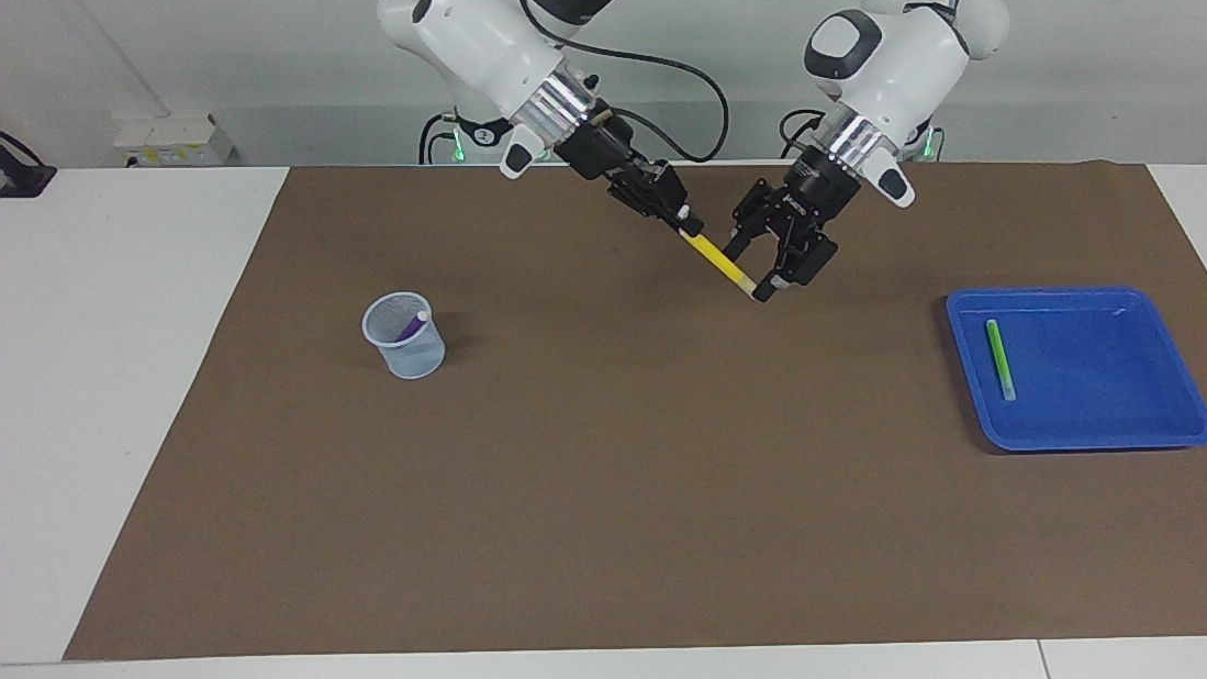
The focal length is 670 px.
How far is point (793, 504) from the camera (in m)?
0.88
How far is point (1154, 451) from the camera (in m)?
0.93
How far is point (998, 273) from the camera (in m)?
1.10
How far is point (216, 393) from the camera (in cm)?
95.4
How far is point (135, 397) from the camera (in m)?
0.95
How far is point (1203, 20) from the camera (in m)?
1.77
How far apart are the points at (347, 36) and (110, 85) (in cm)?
66.8
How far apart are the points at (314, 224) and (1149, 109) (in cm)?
221.6
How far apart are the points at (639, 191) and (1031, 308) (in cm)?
68.8
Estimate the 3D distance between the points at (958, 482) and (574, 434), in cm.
52.3
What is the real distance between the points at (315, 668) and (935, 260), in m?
1.01
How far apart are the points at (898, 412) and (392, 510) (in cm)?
69.5
